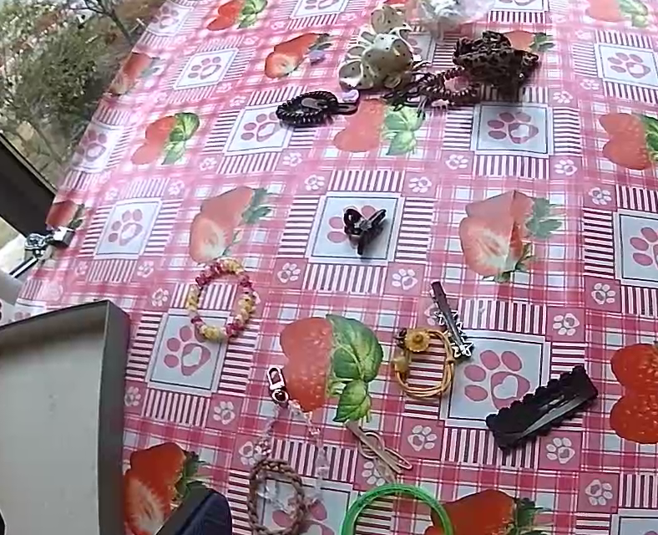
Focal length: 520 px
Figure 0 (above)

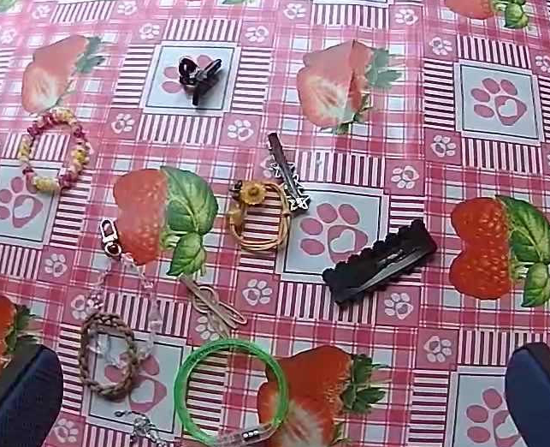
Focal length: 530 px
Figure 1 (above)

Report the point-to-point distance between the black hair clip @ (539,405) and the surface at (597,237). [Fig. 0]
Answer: 6.0 in or so.
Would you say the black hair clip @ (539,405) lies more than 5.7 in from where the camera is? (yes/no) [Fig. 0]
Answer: Yes
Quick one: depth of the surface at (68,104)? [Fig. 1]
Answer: Maybe 16.8 in.
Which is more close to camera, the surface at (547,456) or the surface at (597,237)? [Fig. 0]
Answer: The surface at (547,456), it seems.
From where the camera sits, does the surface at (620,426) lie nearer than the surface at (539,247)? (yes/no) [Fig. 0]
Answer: Yes
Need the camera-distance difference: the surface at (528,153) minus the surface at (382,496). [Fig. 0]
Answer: The surface at (528,153) sits 4.2 in further back.
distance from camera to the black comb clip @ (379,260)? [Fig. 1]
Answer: It's 14.4 in away.
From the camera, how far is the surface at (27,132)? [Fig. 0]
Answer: It's about 33.7 in away.
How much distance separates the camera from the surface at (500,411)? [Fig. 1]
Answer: Roughly 13.1 in from the viewpoint.
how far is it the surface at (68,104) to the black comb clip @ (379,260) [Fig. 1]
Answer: Around 11.4 in, point to point.
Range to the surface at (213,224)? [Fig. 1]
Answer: 15.2 in.
